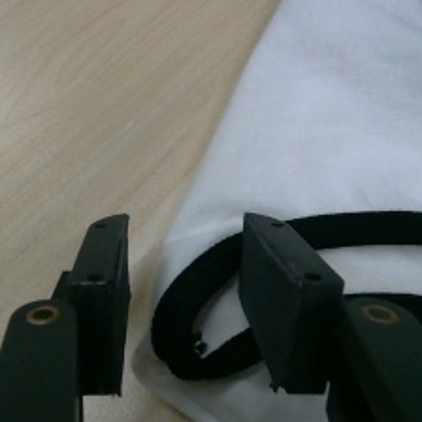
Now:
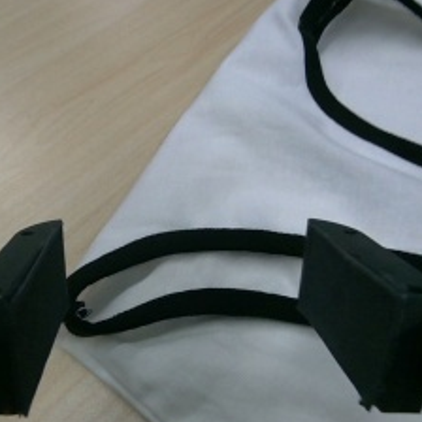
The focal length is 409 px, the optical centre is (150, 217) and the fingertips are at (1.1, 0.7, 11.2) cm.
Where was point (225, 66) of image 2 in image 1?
out of view
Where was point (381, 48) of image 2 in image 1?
out of view
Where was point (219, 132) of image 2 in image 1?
[313, 70]
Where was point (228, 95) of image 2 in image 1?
[321, 14]
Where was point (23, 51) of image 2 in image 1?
out of view
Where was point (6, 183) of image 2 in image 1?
[25, 138]
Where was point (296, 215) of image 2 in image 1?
out of view
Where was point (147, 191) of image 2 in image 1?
[229, 164]
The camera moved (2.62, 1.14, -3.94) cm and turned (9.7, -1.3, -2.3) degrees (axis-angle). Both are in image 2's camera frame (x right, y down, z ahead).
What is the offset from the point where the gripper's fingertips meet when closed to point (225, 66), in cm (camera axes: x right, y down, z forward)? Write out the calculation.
In image 1: out of view, so can't triangulate
Depth ~ 18.9 cm
Right of the camera = (x - centre x) * depth / focal length = (225 - 150) * 18.9 / 409 = 3.5 cm
Down from the camera = (y - centre y) * depth / focal length = (66 - 217) * 18.9 / 409 = -7.0 cm
From the fingertips = (right, down, depth) - fingertips = (3.5, -7.0, 18.9) - (1.1, 0.7, 11.2) = (2.4, -7.7, 7.7) cm
If I closed now, would that point be between the fingertips? no
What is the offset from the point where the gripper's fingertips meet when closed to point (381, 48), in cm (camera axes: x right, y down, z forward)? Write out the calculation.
In image 1: out of view, so can't triangulate
Depth ~ 19.2 cm
Right of the camera ~ 11.0 cm
Down from the camera ~ -8.1 cm
From the fingertips = (right, down, depth) - fingertips = (11.0, -8.1, 19.2) - (1.1, 0.7, 11.2) = (9.9, -8.8, 8.0) cm
If I closed now, would that point be between the fingertips? no
